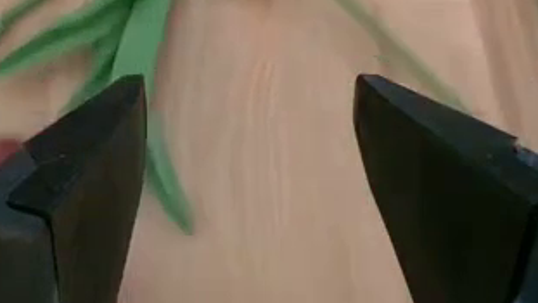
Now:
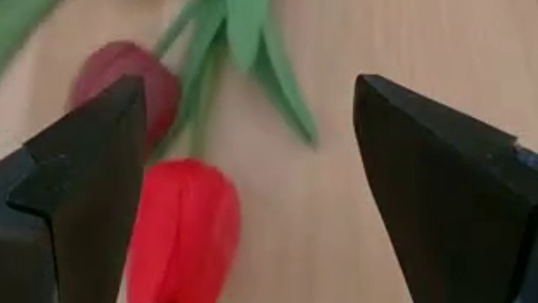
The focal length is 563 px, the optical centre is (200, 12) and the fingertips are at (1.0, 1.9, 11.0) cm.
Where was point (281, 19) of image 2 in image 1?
[160, 110]
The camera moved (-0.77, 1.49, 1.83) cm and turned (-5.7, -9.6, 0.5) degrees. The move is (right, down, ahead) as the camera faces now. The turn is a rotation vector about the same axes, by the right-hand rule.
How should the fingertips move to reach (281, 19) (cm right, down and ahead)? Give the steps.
Match in image 1: (160, 110)
Lens distortion: small
Corrected for the turn = (160, 110) rotated by (5.7, 9.6, -0.5) degrees = (255, 53)
Parallax in y = 53 - 19 = 34 px
Pixels from centre = 53 - 12 = 41 px
Depth = (focal length * move down - pixels from centre * move ahead) / parallax = (563 * 1.49 - 41 * 1.83) / 34 = (838.87 - 75.03) / 34 = 763.84 / 34 = 22.5 cm
Right of the camera = (x - centre x) * depth / focal length = (281 - 200) * 22.5 / 563 = 3.2 cm
Down from the camera = (y - centre y) * depth / focal length = (19 - 12) * 22.5 / 563 = 0.3 cm
Offset = (right, down, depth) - fingertips = (3.2, 0.3, 22.5) - (1.0, 1.9, 11.0) = (2.2, -1.6, 11.5) cm
Between the fingers? no
